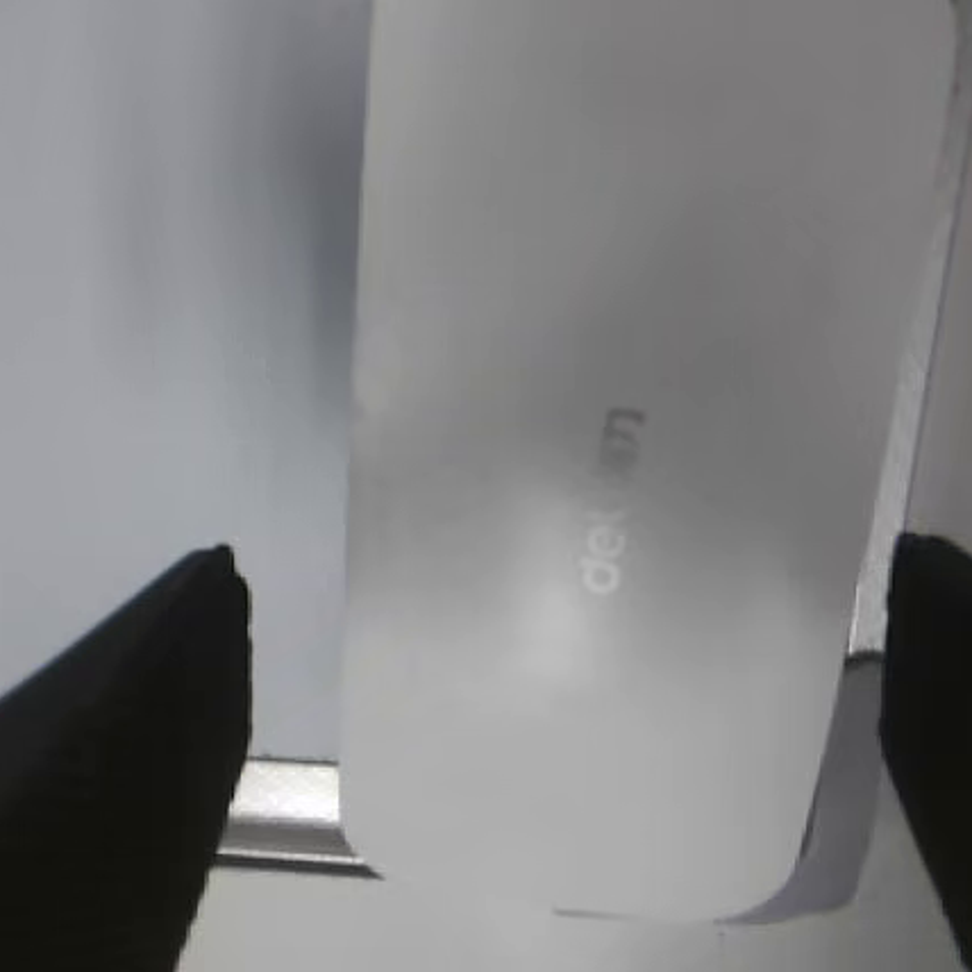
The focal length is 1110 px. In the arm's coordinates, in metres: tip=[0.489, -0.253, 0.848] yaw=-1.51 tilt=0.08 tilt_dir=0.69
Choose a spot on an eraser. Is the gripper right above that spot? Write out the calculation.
Eraser: at (637, 405)
Going straight down, the gripper lands at: (566, 533)
Gap right in the picture ≈ 0.009 m
Gap up in the picture ≈ 0.016 m
Picture right, in the arm's axes = (cos(yaw), sin(yaw)) = (cos(-1.51), sin(-1.51)) = (0.061, -0.998)
Picture up, in the arm's axes = (-sin(yaw), cos(yaw)) = (0.998, 0.061)
Move = gap right × picture right + gap up × picture up = 0.009 × (0.061, -0.998) + 0.016 × (0.998, 0.061) = (0.017, -0.008) m
Goal = tip + move = (0.489, -0.253) + (0.017, -0.008) = (0.506, -0.261) m
Distance to move = √(0.017² + (-0.008)²) = 0.019 m
Lined up (within 0.02 m)? 0.019 < 0.02, so yes
